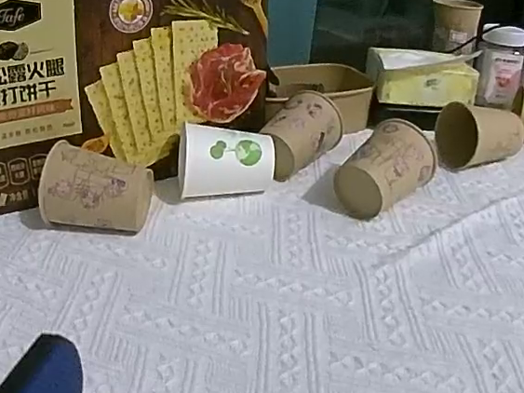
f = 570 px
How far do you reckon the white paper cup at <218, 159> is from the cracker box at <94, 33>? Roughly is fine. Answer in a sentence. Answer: The white paper cup at <218, 159> and the cracker box at <94, 33> are 16 cm apart.
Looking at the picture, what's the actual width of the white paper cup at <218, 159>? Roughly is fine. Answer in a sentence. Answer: The white paper cup at <218, 159> is approximately 6 cm in width.
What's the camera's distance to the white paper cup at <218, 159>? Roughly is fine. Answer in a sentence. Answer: The distance from the camera to the white paper cup at <218, 159> is 51 cm.
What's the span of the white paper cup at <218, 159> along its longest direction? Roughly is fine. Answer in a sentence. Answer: A ruler laid along the white paper cup at <218, 159> would read about 9 cm.
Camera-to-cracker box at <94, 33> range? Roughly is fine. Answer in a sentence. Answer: The distance from the camera to the cracker box at <94, 33> is 47 cm.
